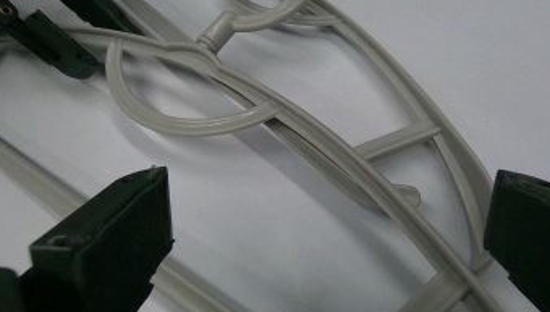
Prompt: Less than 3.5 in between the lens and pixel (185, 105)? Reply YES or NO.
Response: NO

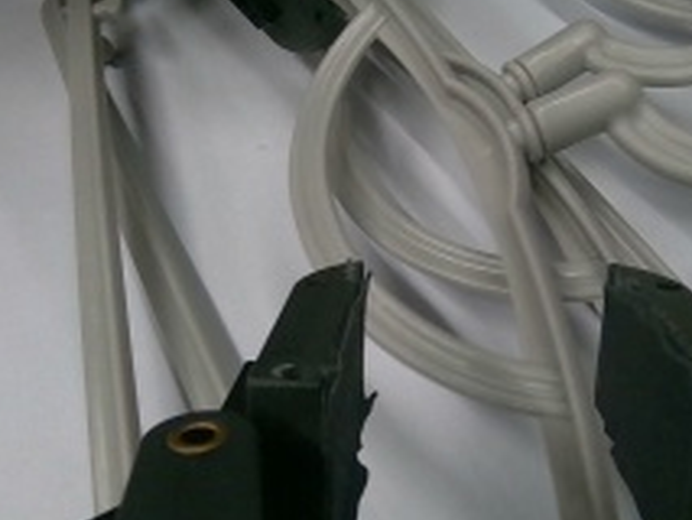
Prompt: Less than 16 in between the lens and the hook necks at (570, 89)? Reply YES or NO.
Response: YES

